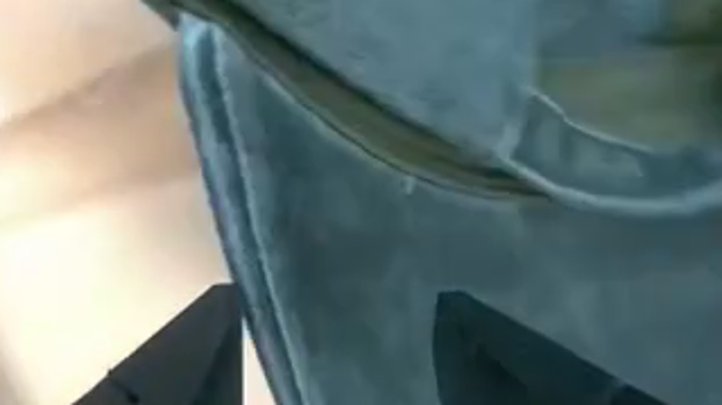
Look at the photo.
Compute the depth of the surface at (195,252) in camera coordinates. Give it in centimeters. 18
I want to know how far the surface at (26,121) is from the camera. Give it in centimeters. 16
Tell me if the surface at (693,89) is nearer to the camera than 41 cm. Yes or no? yes
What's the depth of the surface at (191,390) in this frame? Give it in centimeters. 7
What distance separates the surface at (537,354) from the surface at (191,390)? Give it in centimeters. 4
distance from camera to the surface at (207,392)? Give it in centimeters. 7
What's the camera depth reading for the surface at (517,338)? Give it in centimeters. 9
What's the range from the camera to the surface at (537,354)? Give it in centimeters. 9
